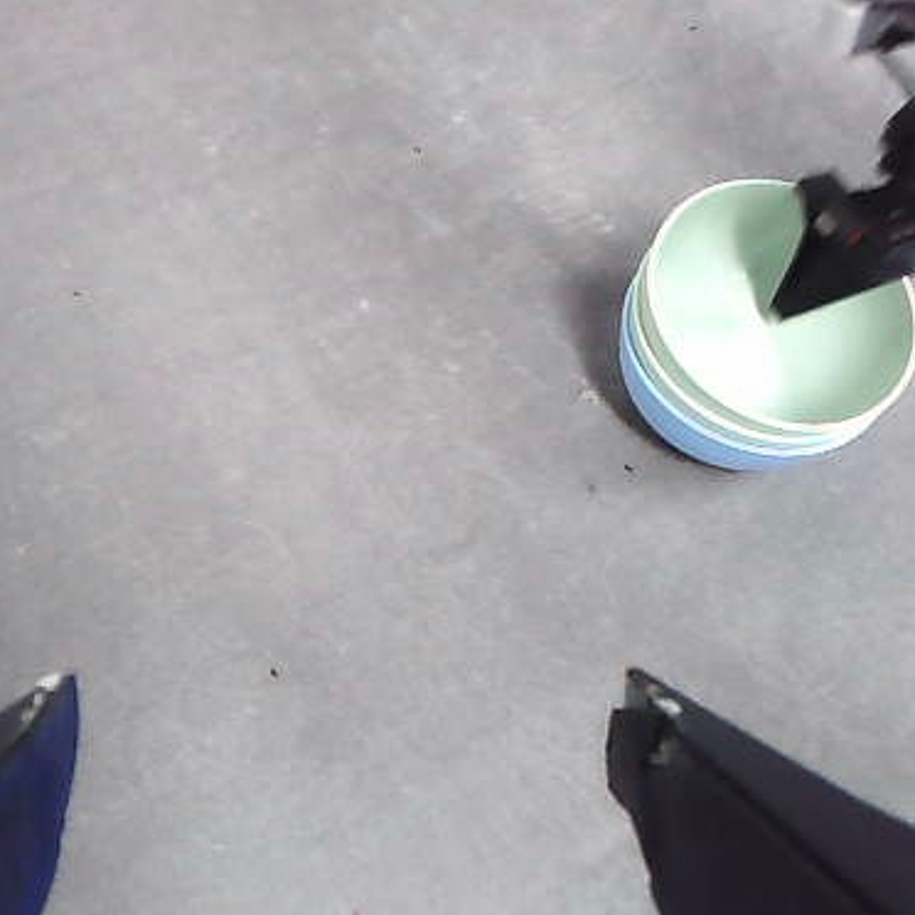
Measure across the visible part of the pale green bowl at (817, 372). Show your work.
True size ≈ 13.4 cm
Edges: (663, 226), (882, 409)
Apparent size = √((882 - 663)² + (409 - 226)²) = 285 px
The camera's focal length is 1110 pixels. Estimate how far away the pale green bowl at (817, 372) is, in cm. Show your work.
Depth = focal length × true size / apparent size = 1110 × 13.4 / 285 = 52.2 cm
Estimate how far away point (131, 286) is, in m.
0.618
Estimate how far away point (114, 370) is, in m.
0.590
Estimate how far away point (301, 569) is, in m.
0.542
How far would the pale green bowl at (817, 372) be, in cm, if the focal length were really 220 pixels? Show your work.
Depth = focal length × true size / apparent size = 220 × 13.4 / 285 = 10.3 cm
